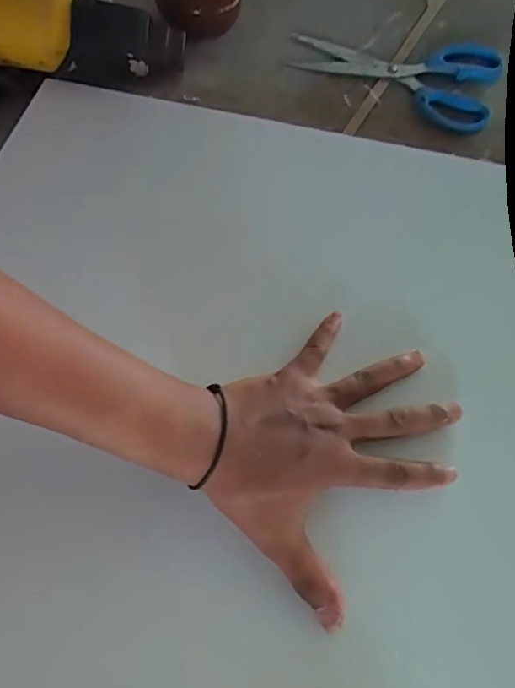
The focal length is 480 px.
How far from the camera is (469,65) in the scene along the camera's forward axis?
45.0 centimetres

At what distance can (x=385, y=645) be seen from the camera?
279 mm

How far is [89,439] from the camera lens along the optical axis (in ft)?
0.813

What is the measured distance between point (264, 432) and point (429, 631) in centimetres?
15.3

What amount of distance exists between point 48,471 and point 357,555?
204 mm

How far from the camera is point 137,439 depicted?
0.820 feet

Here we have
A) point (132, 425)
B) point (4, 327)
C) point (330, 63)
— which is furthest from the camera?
point (330, 63)

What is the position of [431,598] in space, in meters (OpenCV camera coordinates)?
(0.105, 0.153, 0.286)

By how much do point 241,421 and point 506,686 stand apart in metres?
0.206

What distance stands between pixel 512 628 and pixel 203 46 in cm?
56.0

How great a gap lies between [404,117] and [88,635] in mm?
474

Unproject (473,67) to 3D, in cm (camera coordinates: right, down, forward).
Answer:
(20.4, -26.1, 44.9)

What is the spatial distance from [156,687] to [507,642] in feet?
0.659

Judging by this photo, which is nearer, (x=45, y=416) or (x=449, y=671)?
(x=45, y=416)

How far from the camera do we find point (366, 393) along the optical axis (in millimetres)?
315

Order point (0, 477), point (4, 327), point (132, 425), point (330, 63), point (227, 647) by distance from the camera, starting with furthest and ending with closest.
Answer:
point (330, 63) → point (0, 477) → point (227, 647) → point (132, 425) → point (4, 327)

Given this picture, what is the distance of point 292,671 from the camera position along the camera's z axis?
27.4 centimetres

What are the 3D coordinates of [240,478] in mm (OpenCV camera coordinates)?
(-9, 75, 266)

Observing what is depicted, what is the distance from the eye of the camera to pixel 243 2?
46.9 cm

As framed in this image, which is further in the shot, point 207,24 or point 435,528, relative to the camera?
point 207,24

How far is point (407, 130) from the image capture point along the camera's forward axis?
0.438 metres

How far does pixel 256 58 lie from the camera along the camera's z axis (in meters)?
0.473
